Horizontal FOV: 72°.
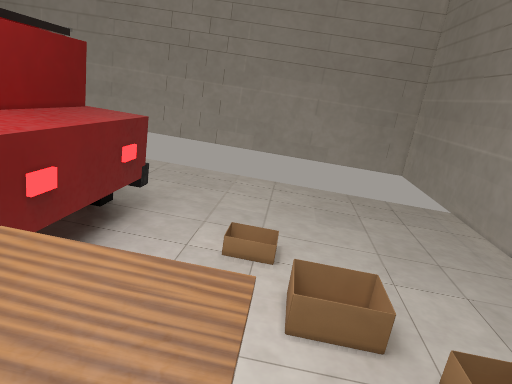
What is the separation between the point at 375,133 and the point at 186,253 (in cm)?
646.3

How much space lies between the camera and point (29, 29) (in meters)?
2.538

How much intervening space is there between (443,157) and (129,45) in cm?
717.1

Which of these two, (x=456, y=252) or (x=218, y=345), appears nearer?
(x=218, y=345)

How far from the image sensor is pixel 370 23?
759.1 cm

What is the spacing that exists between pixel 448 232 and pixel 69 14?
29.725 feet

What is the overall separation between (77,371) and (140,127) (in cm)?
289.3

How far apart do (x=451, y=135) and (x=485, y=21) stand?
1.830m

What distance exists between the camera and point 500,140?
4.672 metres

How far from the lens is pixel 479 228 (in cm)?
478.7

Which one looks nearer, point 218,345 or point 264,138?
point 218,345

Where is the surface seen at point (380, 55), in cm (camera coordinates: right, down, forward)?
(271.7, -297.9, 772.7)

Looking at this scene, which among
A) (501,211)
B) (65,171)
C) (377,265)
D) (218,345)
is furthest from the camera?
(501,211)

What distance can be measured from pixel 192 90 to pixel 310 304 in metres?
7.252

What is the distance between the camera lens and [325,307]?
205.5cm

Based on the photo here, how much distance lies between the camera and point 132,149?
311.1 centimetres

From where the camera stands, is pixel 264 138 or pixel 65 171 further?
pixel 264 138

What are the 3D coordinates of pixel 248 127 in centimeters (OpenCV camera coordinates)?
(-17.9, -154.0, 845.2)

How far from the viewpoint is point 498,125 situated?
4779 millimetres

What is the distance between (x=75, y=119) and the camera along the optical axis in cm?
251.7

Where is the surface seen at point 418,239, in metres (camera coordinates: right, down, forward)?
(1.917, 0.560, 4.178)

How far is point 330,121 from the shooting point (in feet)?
26.909

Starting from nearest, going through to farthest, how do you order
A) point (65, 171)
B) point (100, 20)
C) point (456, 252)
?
1. point (65, 171)
2. point (456, 252)
3. point (100, 20)
